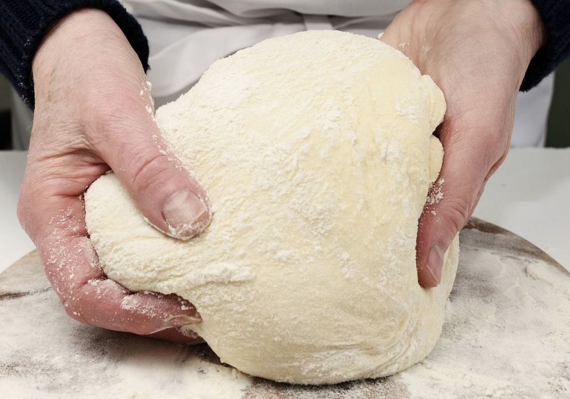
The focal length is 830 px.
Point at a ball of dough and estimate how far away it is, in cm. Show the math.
Position in the image: (295, 210)
Opposite edges: (273, 379), (322, 31)
Size in pixels = sqrt((322 - 273)^2 + (379 - 31)^2) = 351 px
Real size ≈ 21.5 cm
Distance from the camera = focal length * real size / size in pixels = 830 * 21.5 / 351 = 50.8 cm
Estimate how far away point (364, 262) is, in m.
0.500
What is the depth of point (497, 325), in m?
0.585
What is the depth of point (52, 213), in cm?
54.6
